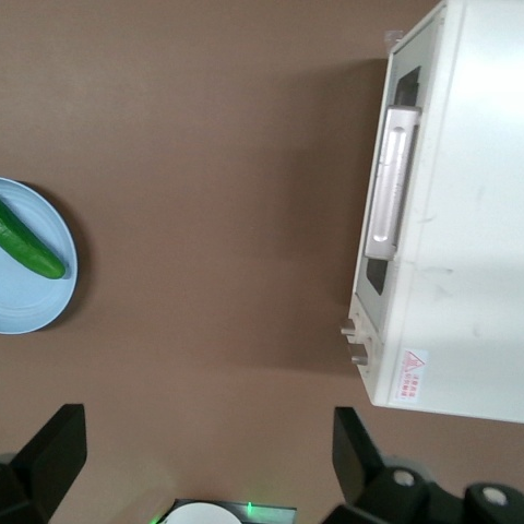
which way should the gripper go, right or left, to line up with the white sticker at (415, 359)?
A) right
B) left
A

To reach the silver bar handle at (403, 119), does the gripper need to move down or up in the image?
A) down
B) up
B

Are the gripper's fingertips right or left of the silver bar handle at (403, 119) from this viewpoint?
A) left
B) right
A

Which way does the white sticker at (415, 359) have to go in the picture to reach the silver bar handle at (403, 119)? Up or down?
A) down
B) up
B

